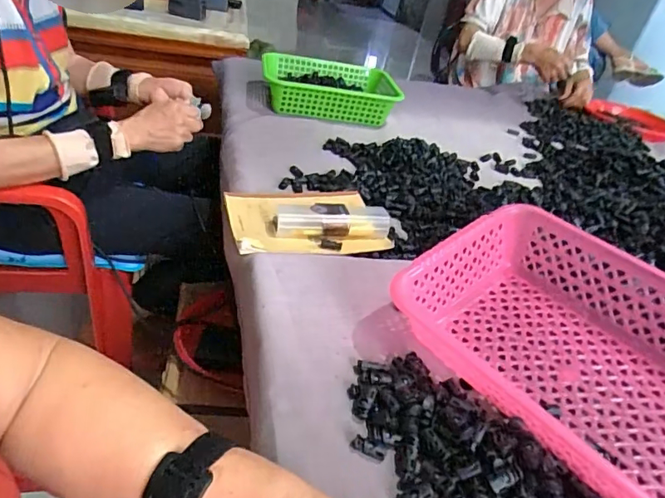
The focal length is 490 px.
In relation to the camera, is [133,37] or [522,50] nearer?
[522,50]

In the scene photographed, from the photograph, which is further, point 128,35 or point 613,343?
point 128,35

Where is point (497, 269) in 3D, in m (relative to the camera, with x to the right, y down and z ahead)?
(0.191, 0.023, 0.590)

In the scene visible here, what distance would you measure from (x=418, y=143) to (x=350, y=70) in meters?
0.323

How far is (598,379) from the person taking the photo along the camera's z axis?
49.0 centimetres

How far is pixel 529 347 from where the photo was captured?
0.518 m

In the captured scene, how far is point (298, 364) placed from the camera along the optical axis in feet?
1.536

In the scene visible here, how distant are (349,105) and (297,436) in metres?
0.765

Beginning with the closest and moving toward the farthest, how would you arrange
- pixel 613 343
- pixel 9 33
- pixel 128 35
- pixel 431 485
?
pixel 431 485 < pixel 613 343 < pixel 9 33 < pixel 128 35

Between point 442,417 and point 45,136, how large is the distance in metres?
0.619

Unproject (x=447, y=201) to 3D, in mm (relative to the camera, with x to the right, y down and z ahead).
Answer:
(182, -78, 797)

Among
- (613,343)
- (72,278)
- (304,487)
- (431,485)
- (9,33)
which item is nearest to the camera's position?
(304,487)

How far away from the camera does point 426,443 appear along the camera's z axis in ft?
1.349

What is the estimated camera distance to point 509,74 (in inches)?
59.53

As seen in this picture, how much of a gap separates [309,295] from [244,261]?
0.097m

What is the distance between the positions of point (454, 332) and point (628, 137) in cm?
103.0

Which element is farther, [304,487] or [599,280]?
[599,280]

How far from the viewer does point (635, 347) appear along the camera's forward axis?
1.686 ft

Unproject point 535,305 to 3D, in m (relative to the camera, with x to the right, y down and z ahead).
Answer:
(0.221, 0.060, 0.559)

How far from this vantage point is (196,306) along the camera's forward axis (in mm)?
810

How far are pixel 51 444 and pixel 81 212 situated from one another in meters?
0.492

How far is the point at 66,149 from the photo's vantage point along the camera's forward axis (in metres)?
0.672

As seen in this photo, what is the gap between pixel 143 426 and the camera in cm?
31.3
